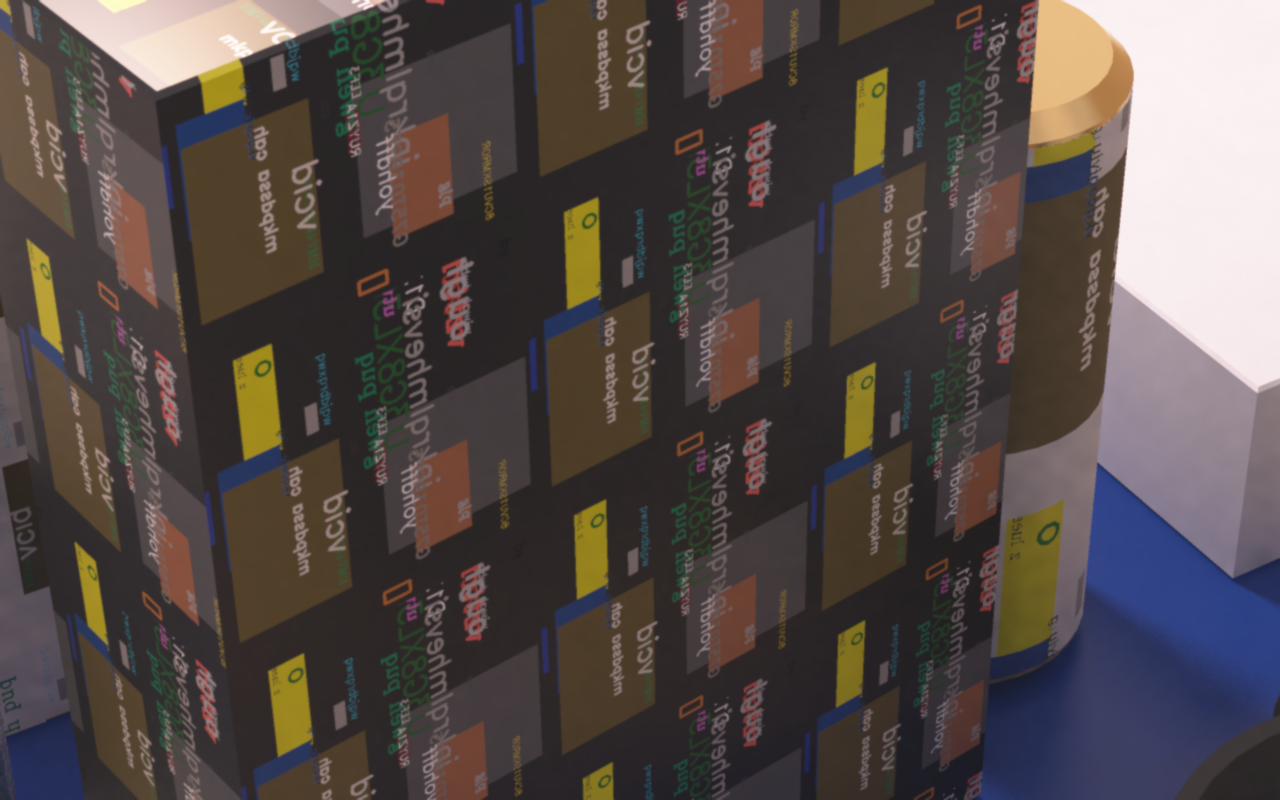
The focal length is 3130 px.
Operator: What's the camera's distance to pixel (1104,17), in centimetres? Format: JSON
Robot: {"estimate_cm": 73.5}
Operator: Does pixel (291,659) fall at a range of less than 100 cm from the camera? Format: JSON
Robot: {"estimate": true}
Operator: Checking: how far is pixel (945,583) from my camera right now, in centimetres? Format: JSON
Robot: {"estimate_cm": 55.7}
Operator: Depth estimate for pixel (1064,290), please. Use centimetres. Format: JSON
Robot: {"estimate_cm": 56.6}
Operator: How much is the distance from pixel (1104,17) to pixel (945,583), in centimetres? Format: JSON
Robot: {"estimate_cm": 22.3}
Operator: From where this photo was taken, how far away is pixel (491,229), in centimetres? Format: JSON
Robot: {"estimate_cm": 44.0}
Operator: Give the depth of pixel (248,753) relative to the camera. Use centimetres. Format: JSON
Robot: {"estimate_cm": 46.0}
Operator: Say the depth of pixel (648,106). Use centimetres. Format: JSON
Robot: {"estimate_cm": 44.9}
